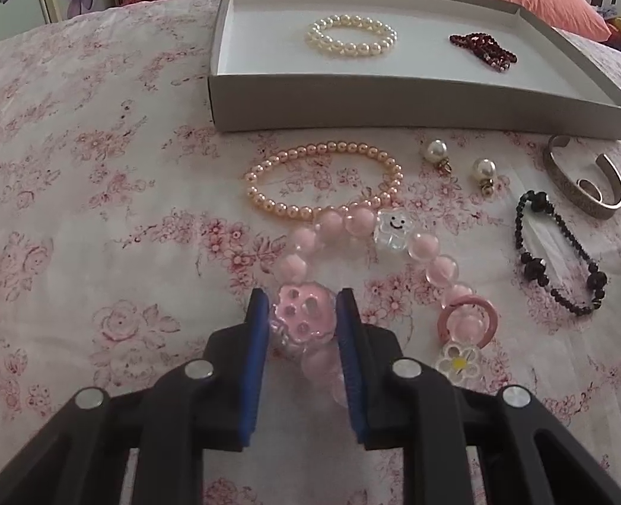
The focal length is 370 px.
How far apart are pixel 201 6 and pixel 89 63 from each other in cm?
13.0

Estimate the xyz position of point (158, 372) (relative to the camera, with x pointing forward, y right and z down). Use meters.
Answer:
(0.114, -0.052, 0.043)

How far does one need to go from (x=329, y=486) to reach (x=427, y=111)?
0.180 metres

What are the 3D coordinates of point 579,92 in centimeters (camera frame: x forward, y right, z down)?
(24.9, 25.6, -14.1)

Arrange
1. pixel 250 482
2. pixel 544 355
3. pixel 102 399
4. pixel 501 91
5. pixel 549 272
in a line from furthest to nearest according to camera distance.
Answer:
pixel 501 91 → pixel 549 272 → pixel 544 355 → pixel 250 482 → pixel 102 399

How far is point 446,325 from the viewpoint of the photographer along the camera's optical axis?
0.125 meters

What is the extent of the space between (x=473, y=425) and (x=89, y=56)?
13.13 inches

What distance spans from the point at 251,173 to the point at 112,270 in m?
0.074

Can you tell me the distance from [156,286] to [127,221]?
0.037 m

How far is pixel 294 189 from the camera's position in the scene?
6.41 inches

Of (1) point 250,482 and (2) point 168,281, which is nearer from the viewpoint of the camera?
(1) point 250,482

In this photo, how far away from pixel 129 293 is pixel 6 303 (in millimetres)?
64

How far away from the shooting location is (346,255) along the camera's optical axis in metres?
0.146

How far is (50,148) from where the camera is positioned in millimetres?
168

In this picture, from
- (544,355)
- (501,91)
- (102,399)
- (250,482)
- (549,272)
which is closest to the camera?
(102,399)

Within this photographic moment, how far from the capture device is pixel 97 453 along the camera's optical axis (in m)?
0.051

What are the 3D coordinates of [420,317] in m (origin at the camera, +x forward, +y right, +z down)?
(0.133, 0.042, 0.025)

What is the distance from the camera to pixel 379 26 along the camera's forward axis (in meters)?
0.253

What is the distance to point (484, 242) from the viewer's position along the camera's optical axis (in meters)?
0.153

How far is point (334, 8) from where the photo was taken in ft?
0.917

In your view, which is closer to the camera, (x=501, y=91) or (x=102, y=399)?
(x=102, y=399)

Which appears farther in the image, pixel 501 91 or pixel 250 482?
pixel 501 91

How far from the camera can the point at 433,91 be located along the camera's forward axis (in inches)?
6.62
